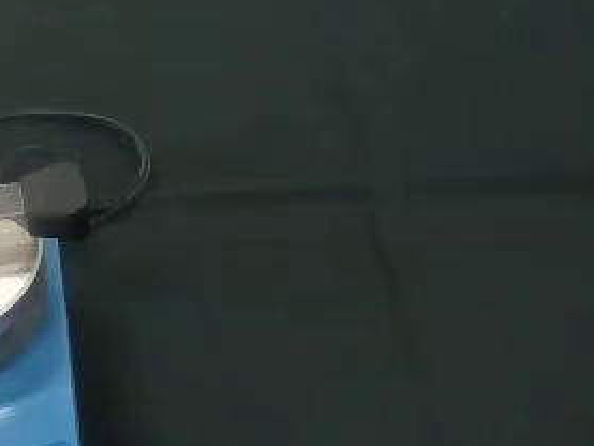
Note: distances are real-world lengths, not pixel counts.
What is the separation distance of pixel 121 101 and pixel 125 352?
0.801 feet

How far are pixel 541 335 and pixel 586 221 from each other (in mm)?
107

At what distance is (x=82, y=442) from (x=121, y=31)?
40.1 centimetres

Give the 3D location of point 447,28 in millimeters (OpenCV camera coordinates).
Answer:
(107, -141, 971)

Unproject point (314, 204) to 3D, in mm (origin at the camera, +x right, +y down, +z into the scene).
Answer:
(10, -11, 803)

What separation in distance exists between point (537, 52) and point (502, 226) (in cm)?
20.2

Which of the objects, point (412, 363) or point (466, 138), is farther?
point (466, 138)

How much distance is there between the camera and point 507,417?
675mm

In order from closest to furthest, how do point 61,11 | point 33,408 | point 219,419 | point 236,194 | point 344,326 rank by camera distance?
point 33,408, point 219,419, point 344,326, point 236,194, point 61,11

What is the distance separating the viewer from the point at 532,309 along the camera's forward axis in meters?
0.739

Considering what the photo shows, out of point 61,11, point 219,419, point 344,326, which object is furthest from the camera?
point 61,11

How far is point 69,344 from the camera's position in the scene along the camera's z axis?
63.3cm

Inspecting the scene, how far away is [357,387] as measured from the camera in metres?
0.685

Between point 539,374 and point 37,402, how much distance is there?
0.266 metres

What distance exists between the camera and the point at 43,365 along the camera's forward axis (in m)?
0.616

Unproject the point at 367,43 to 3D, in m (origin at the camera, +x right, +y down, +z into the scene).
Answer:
(0.050, -0.128, 0.951)

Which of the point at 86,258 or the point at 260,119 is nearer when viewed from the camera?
the point at 86,258

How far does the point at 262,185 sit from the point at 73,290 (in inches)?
5.82

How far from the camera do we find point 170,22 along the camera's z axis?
966 mm

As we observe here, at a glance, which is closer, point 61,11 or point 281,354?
point 281,354

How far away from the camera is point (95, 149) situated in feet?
2.751

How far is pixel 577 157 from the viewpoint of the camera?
85.2 centimetres

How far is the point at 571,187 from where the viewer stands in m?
0.828
